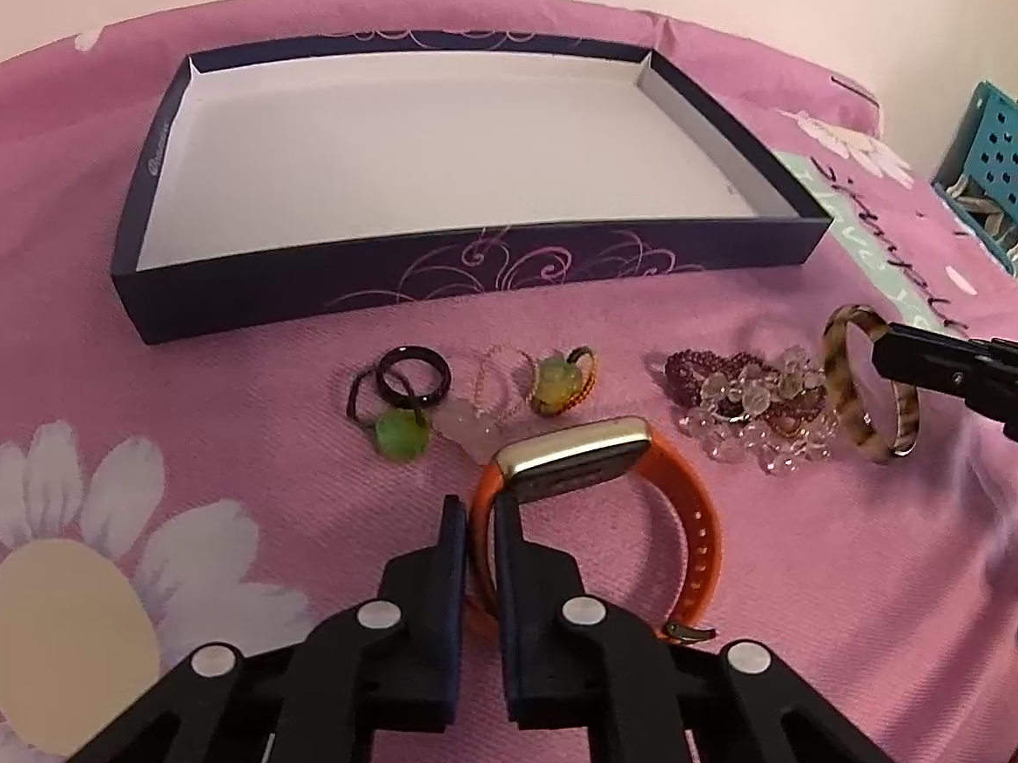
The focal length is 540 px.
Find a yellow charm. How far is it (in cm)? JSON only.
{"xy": [558, 386], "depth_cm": 15.6}
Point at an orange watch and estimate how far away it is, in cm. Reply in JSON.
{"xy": [697, 534], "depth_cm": 13.2}
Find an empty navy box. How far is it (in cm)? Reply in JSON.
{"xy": [471, 281], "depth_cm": 17.8}
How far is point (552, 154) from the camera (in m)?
0.25
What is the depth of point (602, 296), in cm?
19.4
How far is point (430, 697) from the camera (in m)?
0.06
